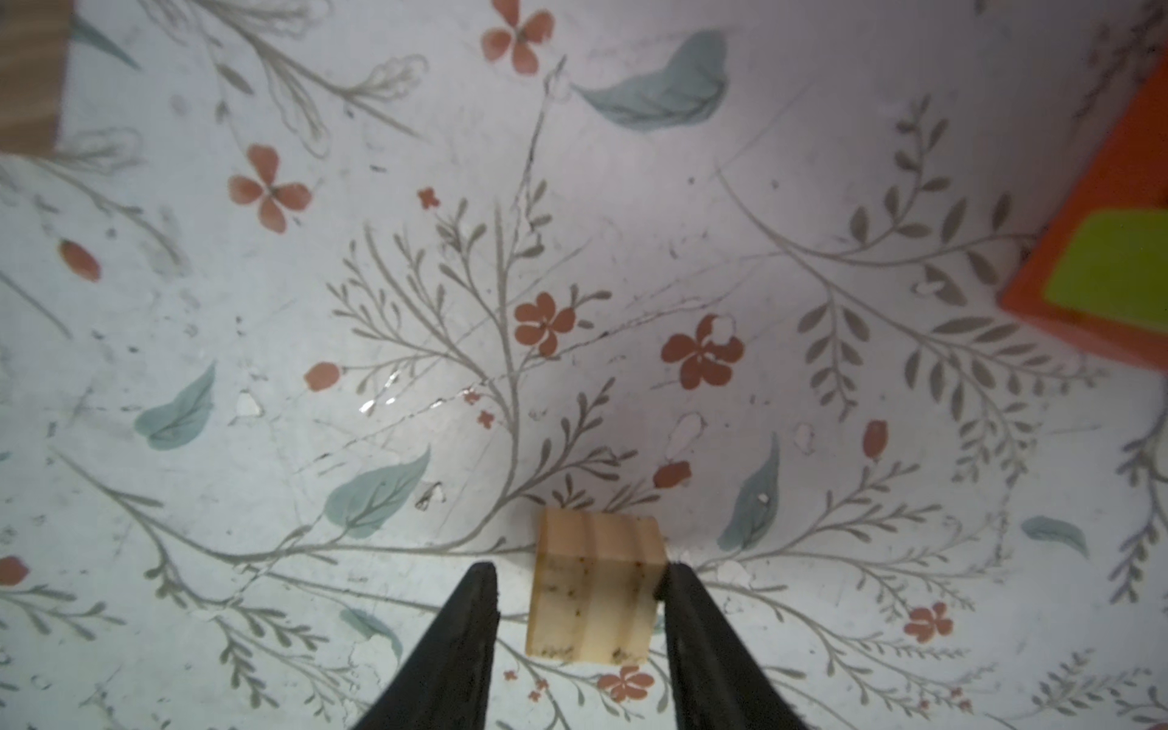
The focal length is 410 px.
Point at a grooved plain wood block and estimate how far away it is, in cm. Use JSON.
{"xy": [602, 561], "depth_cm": 9.0}
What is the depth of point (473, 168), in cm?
7.9
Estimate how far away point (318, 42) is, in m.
0.07
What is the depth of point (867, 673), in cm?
12.2
